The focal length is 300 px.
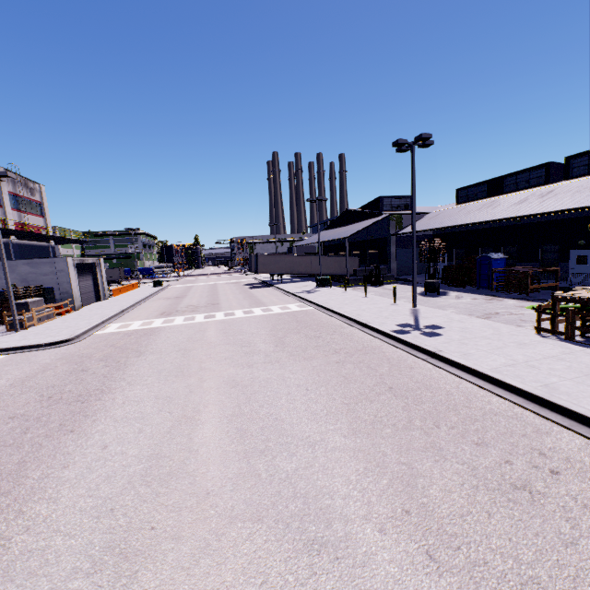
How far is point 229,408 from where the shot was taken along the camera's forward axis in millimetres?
8094

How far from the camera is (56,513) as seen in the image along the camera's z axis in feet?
16.4

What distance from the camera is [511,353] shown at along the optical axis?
32.8 feet

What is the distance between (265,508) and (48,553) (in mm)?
3153

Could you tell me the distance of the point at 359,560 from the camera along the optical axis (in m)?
3.92

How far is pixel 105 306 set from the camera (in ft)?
94.5

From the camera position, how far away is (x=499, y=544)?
13.1ft

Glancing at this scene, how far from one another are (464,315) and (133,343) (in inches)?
692

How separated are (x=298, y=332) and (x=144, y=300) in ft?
79.2

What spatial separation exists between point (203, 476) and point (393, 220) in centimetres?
3523

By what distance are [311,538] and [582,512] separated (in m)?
4.05

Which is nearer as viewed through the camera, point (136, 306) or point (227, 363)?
point (227, 363)

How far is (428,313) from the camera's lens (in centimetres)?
1664

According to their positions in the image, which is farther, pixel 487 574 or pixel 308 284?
pixel 308 284

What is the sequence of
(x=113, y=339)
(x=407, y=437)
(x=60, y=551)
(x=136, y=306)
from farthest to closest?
(x=136, y=306), (x=113, y=339), (x=407, y=437), (x=60, y=551)

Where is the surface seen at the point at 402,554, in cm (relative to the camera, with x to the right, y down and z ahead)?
(144, 348, 395)

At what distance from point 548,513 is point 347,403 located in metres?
4.31

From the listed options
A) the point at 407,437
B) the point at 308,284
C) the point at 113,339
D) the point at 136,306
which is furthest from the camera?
the point at 308,284

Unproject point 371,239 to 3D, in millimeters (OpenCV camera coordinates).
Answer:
(10527, -7627, 40344)

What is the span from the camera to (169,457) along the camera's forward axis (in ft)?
20.4

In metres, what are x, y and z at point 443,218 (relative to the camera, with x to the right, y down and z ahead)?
(15.68, -8.11, 31.06)

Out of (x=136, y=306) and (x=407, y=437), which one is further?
(x=136, y=306)

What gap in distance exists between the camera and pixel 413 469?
5441mm
